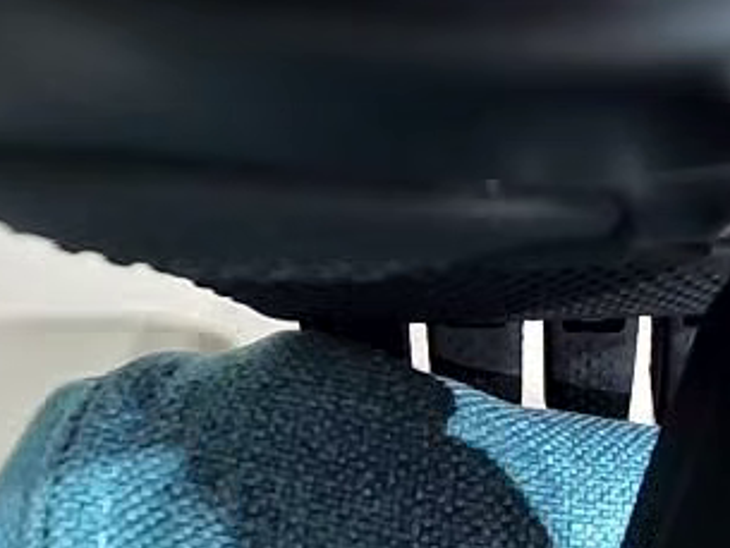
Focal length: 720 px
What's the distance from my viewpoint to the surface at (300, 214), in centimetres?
Roughly 7.4 cm

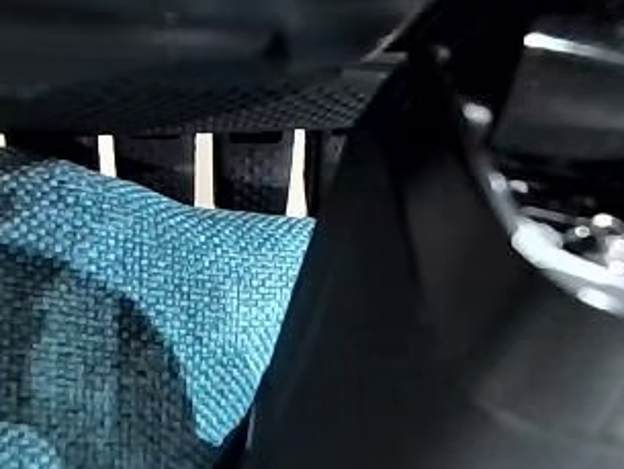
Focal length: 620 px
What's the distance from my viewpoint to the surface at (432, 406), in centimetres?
Roughly 7.5 cm

